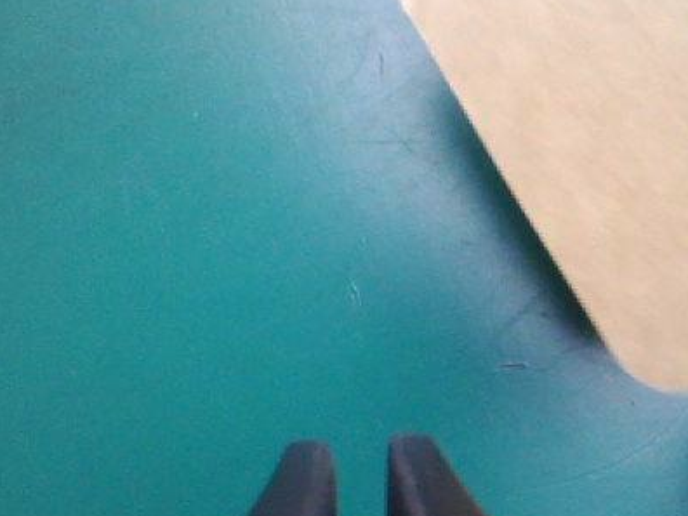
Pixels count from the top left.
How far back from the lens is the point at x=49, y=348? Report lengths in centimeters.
27.2
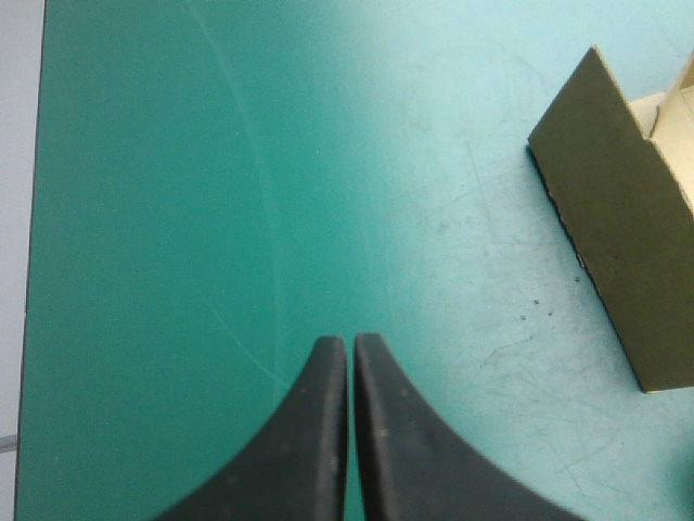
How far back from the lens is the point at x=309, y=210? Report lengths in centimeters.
40.6
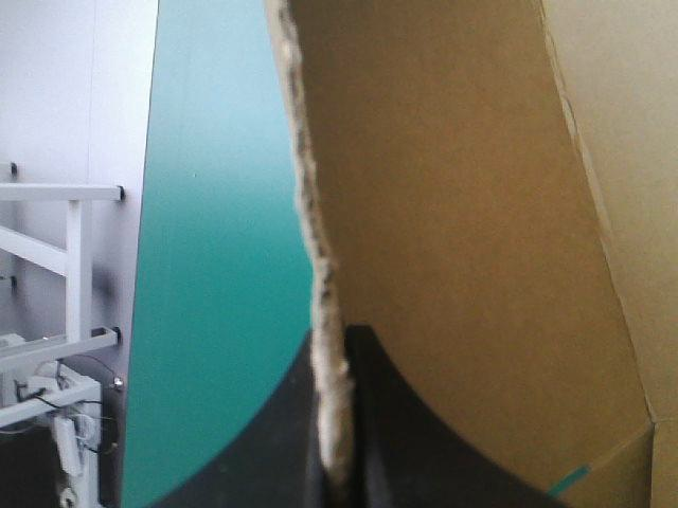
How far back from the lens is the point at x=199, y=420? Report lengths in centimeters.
49.9
